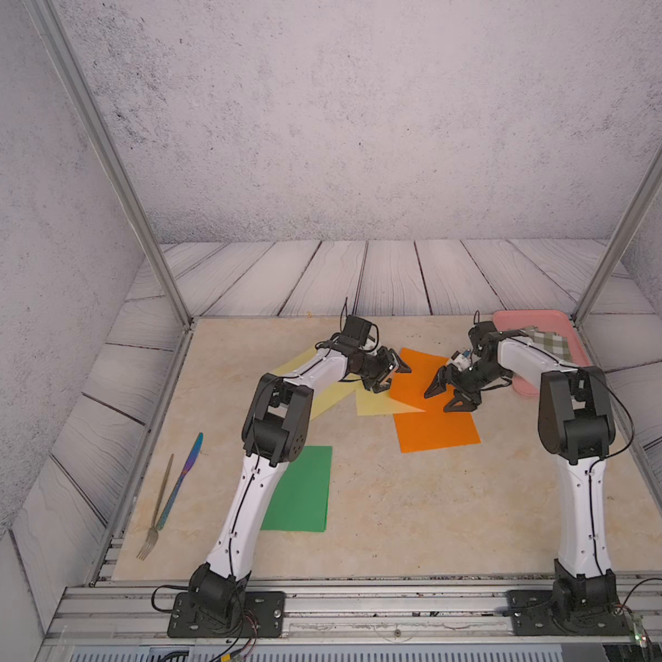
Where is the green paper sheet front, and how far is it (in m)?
(304, 478), 0.708 m
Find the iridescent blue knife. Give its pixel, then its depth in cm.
(194, 453), 96.2 cm
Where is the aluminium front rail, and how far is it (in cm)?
(326, 620), 74.5 cm
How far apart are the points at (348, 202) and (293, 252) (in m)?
0.210
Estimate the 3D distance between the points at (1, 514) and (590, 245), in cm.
133.6
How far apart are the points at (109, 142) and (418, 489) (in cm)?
98.5
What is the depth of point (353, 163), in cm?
93.3
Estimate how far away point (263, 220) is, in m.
1.039
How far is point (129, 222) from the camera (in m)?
0.987
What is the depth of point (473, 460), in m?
0.945
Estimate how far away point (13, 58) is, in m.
0.664
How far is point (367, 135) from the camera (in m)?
0.888
